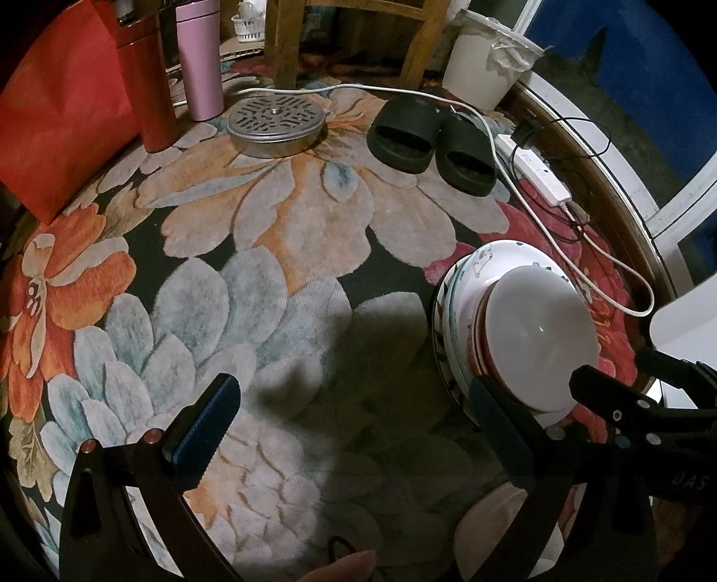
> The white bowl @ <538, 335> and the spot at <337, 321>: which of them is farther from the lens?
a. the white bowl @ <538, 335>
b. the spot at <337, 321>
b.
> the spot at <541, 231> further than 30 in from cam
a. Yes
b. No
b.
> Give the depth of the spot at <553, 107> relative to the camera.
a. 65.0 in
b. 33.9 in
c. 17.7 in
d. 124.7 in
c.
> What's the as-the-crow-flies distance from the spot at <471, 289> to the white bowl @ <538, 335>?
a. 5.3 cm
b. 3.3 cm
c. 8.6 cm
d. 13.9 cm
c.
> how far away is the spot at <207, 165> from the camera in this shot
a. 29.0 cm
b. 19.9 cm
a.
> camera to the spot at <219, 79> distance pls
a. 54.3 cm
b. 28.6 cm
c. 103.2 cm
b.
